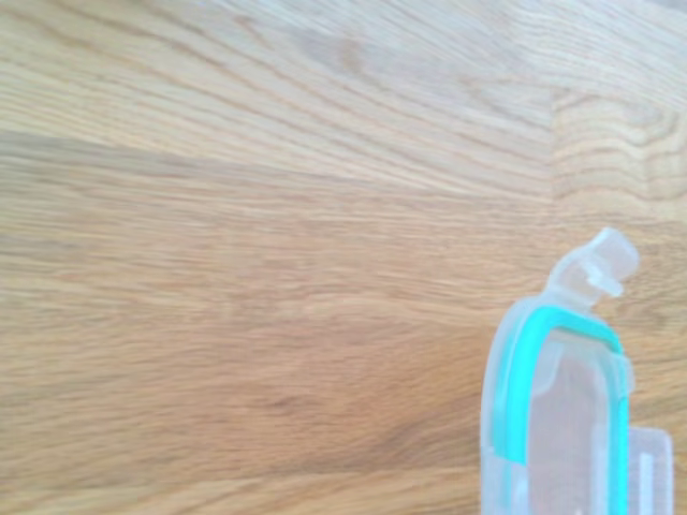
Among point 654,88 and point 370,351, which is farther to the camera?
point 654,88

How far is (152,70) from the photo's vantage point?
203 millimetres

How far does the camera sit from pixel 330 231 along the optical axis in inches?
8.73

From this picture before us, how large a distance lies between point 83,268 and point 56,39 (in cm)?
6.9

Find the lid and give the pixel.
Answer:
[559,418]

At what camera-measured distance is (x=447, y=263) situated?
239 millimetres

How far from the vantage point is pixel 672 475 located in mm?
268

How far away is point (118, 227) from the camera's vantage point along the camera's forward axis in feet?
0.64

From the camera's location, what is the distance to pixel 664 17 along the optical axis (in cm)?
30.1

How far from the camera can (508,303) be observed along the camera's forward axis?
247 mm

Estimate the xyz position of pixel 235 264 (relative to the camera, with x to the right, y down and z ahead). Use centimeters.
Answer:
(-3.8, 0.1, 20.7)

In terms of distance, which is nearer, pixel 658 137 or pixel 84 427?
pixel 84 427

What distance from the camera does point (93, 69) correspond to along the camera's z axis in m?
0.20

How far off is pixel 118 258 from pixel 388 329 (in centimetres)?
9.2

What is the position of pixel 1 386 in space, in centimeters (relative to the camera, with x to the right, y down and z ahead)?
(-9.7, 3.5, 17.8)

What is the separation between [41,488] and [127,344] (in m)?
0.04

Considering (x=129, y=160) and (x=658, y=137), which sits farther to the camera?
(x=658, y=137)

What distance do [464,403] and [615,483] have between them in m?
0.07
